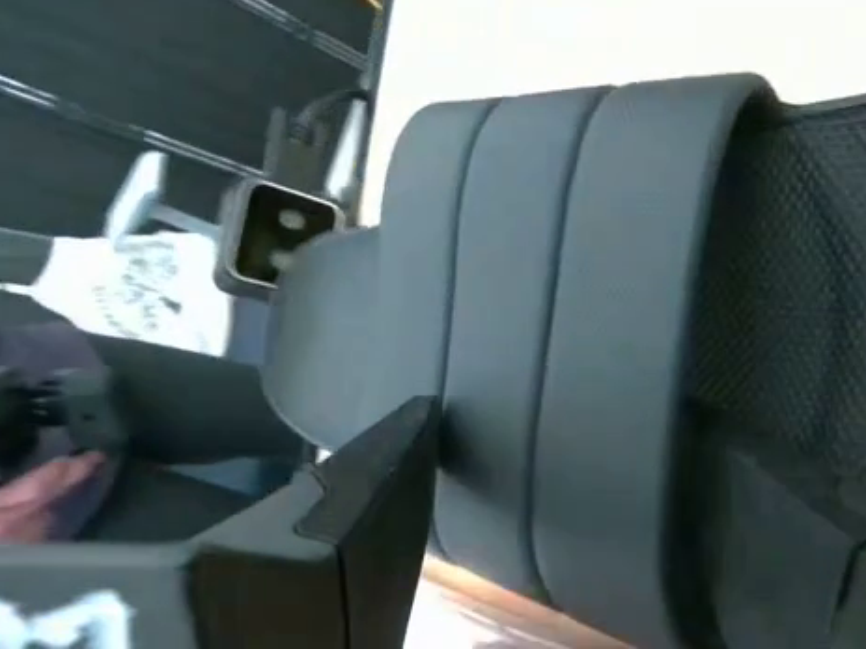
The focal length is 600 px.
the strap at (639, 332) left/right from fingers:
Right 10 millimeters
depth of the strap at (639, 332):
84 millimeters
tool-frame up/down offset to the strap at (639, 332):
Up 24 millimeters
